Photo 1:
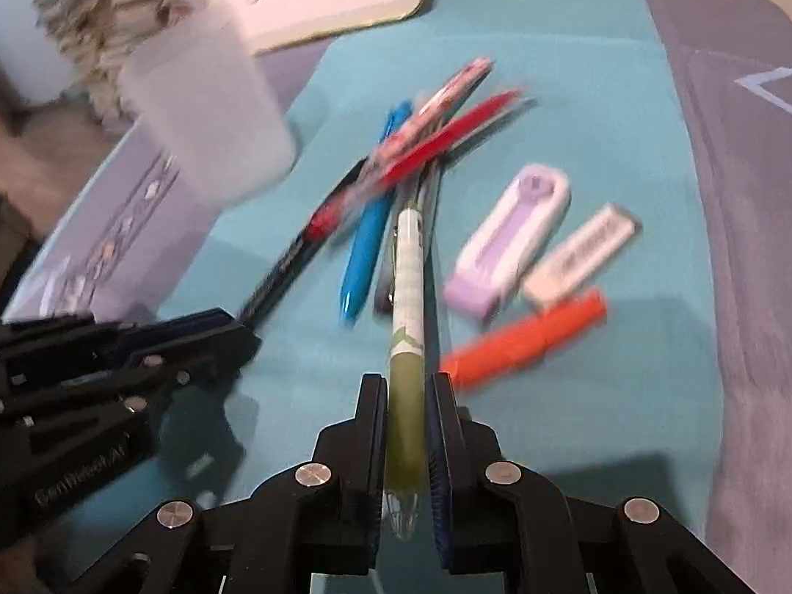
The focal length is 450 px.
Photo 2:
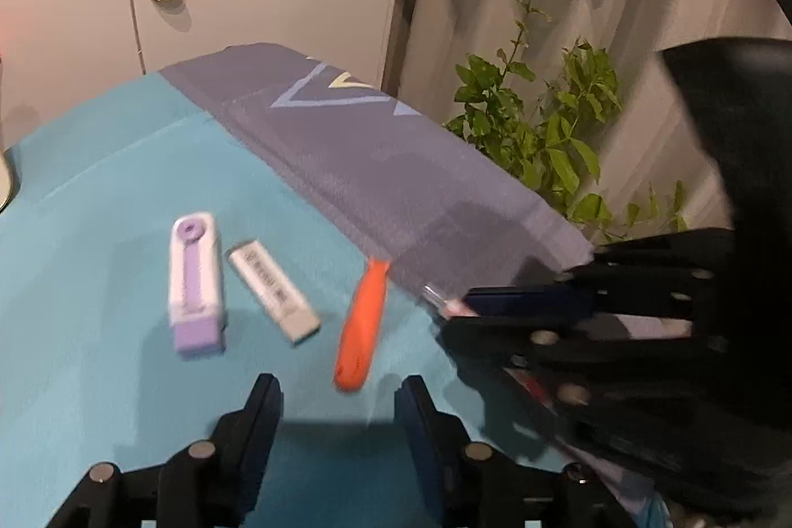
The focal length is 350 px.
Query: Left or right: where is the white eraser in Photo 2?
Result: left
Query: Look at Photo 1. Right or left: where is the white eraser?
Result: right
